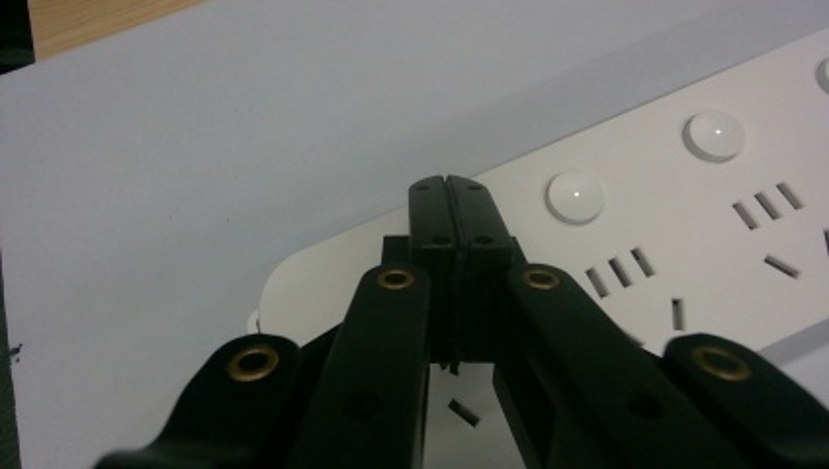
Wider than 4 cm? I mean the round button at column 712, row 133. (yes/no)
no
